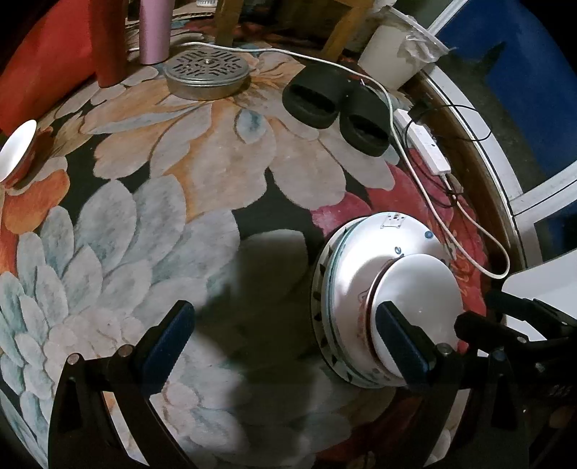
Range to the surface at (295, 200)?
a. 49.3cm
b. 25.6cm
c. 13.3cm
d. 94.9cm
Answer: b.
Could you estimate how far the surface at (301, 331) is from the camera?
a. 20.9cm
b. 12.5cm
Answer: a.
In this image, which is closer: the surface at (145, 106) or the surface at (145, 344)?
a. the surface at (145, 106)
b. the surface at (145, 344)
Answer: b.
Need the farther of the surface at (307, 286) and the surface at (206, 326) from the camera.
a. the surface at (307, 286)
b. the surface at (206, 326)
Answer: a.
